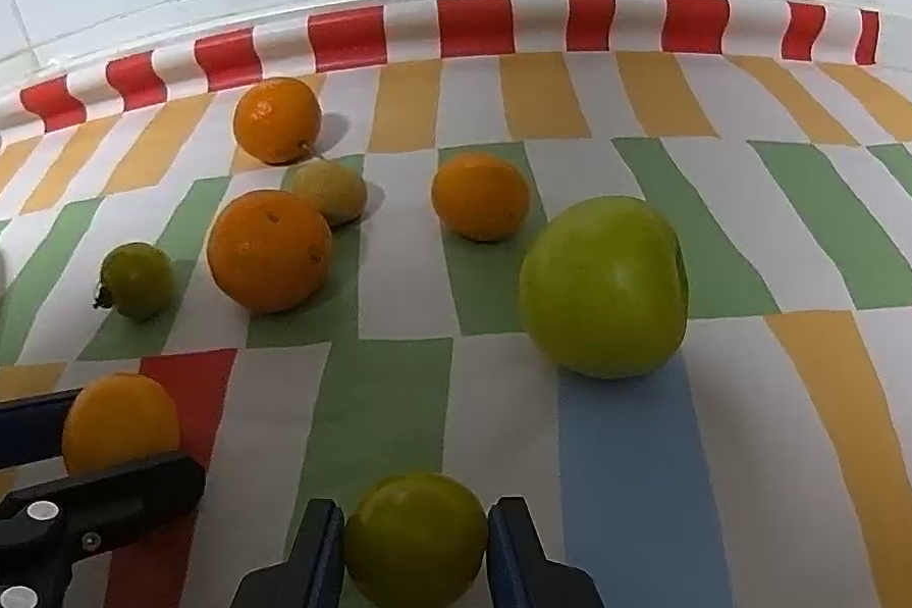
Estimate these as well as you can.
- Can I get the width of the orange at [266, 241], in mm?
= 40
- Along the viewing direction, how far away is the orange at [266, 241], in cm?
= 19.0
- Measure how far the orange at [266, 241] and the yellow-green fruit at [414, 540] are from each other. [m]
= 0.113
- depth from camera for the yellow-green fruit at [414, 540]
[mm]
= 112
